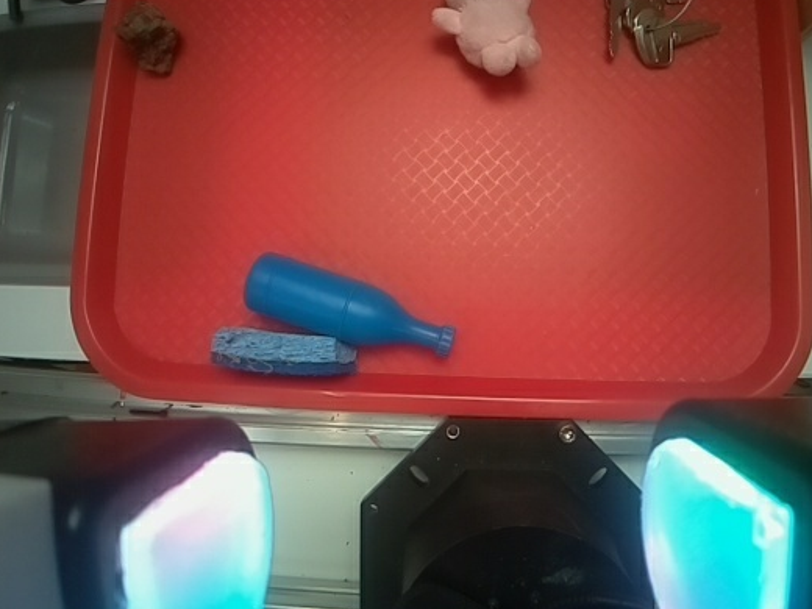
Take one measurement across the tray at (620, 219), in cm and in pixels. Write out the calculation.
Physical size ≈ 43.3 cm
Edge pixels: (86, 145), (807, 162)
Size in the image = √((807 - 86)² + (162 - 145)²) = 721 px
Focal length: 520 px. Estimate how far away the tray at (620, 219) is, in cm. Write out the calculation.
Depth = focal length · physical size / size in the image = 520 · 43.3 / 721 = 31.2 cm
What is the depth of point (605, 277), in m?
0.30
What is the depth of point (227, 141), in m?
0.31
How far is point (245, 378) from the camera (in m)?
0.29
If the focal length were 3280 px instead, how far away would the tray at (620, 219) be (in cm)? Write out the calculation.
Depth = focal length · physical size / size in the image = 3280 · 43.3 / 721 = 197.0 cm
